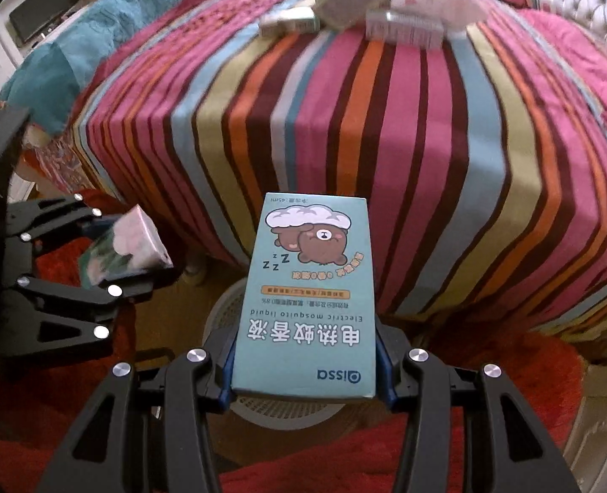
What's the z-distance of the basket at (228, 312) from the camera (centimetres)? 41.2 centimetres
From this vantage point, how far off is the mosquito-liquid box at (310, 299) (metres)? 0.088 metres
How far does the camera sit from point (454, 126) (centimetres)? 15.7 centimetres
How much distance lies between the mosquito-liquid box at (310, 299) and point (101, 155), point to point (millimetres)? 415 millimetres
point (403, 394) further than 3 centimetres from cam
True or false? true
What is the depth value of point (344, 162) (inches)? 7.3 inches
